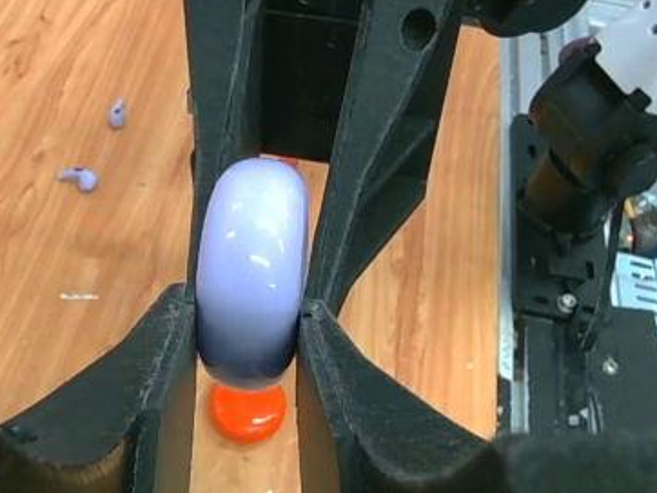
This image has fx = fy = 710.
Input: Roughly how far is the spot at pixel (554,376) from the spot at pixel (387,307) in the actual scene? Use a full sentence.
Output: The distance from the spot at pixel (554,376) to the spot at pixel (387,307) is 0.122 meters.
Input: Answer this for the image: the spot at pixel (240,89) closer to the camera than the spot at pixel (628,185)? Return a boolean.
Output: True
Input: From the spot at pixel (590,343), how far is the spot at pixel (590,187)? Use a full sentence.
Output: The distance separating the spot at pixel (590,343) and the spot at pixel (590,187) is roughly 0.106 meters.
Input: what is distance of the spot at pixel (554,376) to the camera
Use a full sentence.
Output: Relative to the camera, the spot at pixel (554,376) sits at a depth of 0.510 meters.
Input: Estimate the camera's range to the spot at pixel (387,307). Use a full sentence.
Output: Along the camera's viewing axis, the spot at pixel (387,307) is 0.520 meters out.
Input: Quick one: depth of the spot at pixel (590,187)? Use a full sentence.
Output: Along the camera's viewing axis, the spot at pixel (590,187) is 0.505 meters out.
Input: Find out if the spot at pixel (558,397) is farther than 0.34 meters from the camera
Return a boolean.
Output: True
